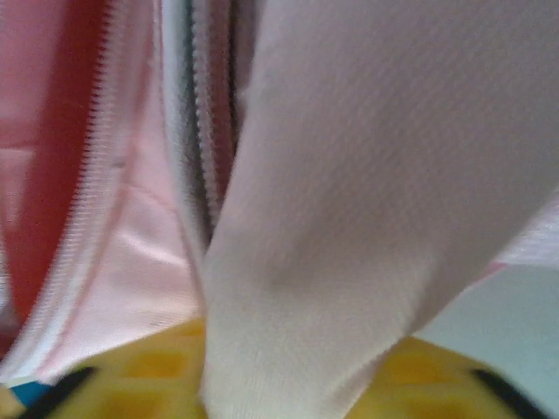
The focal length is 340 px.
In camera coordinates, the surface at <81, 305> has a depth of 0.183 m.
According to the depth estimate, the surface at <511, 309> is 0.120 m from the camera.
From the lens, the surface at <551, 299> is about 0.110 m away.
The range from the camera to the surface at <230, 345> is 0.101 m.
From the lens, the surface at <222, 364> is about 0.098 m away.
